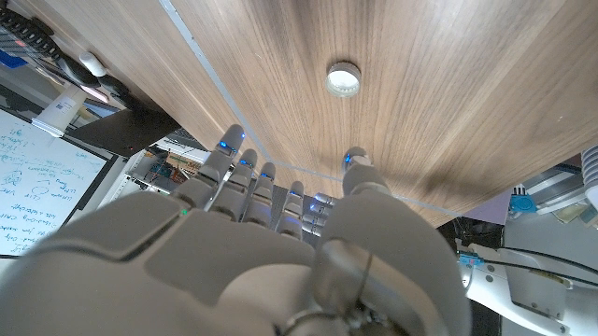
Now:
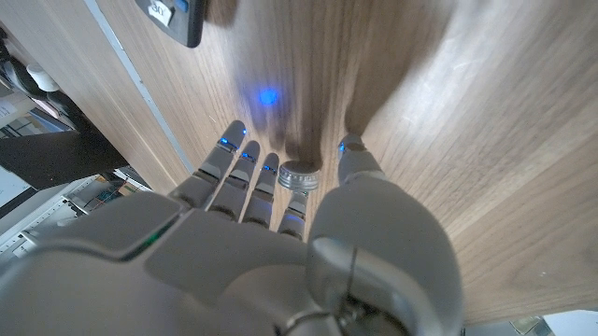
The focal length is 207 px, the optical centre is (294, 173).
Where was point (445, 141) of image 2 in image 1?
[466, 13]
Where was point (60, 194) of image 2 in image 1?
[123, 171]
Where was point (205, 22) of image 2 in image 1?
out of view
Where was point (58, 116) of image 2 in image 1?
[108, 100]
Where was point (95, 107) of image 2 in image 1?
[149, 76]
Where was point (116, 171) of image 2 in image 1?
[159, 143]
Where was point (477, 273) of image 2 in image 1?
[502, 137]
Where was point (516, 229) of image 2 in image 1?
[534, 81]
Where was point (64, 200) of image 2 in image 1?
[127, 177]
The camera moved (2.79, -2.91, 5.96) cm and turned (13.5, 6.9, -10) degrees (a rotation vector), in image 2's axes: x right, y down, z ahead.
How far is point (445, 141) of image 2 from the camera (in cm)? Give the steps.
Match in image 1: (466, 13)
Lens distortion: small, but non-square pixels can throw off triangulation
Depth by eye ~ 12.7 cm
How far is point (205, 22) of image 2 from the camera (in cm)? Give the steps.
Match in image 1: out of view, so can't triangulate
Depth by eye ~ 14.8 cm
